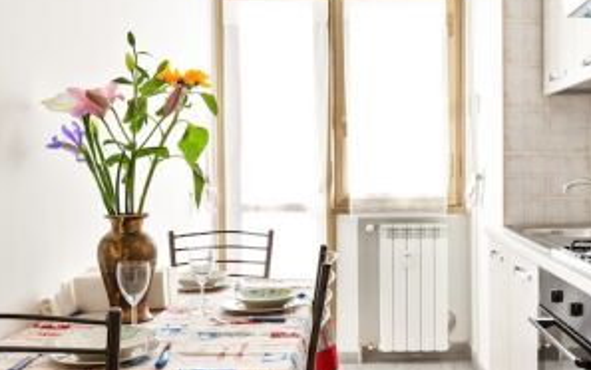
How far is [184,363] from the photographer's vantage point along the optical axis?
1515 mm

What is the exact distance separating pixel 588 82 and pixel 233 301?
1.78 meters

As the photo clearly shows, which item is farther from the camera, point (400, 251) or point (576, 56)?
point (400, 251)

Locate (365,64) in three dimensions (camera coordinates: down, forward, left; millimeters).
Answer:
(-728, 4248, -428)

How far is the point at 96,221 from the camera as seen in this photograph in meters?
2.66

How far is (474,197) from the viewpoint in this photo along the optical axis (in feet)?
13.4

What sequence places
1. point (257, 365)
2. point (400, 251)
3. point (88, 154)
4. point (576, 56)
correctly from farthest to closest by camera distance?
point (400, 251), point (576, 56), point (88, 154), point (257, 365)

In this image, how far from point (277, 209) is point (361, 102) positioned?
833 mm

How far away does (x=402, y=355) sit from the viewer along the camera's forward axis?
4.28m

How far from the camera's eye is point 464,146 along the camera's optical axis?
4.24 meters

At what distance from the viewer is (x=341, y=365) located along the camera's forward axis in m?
4.25

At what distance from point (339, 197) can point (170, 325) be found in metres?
2.52

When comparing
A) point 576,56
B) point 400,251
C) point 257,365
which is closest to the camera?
point 257,365

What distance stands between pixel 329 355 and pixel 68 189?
1016 mm

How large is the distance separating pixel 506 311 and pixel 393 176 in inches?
57.4

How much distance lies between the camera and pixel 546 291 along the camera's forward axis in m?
2.29

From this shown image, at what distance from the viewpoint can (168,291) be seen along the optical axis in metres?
2.16

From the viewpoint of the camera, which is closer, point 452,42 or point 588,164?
point 588,164

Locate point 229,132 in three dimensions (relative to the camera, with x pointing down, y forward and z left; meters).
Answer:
(-0.32, 4.38, 0.39)

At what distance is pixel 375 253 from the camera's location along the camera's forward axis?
4.29 metres

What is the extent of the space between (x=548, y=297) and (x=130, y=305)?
1313mm

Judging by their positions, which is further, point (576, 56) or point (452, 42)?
point (452, 42)

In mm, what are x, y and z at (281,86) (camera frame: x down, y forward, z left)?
(-603, 4359, 75)
